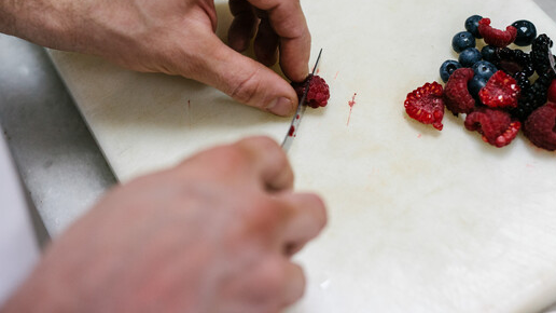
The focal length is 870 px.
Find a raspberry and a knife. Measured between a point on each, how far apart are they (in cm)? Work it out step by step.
Raspberry: pixel (492, 125), depth ≈ 43.7 cm
Knife: pixel (299, 111), depth ≈ 45.0 cm
Gap in the image plane ≈ 9.8 cm
Depth gap = 45.0 − 43.7 = 1.3 cm
Straight-line distance = √(gap in the image plane² + depth gap²) = √(9.8² + 1.3²) = 9.9 cm
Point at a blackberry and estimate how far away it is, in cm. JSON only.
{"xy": [532, 98], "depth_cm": 44.1}
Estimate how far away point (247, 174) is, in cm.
32.9
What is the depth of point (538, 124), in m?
0.434
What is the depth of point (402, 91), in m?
0.468
